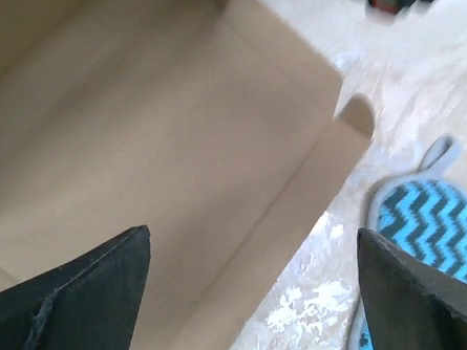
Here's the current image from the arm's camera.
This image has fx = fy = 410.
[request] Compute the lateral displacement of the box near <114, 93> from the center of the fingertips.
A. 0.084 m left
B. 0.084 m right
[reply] A
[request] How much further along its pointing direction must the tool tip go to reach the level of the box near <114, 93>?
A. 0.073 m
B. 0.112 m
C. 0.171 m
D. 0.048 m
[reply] B
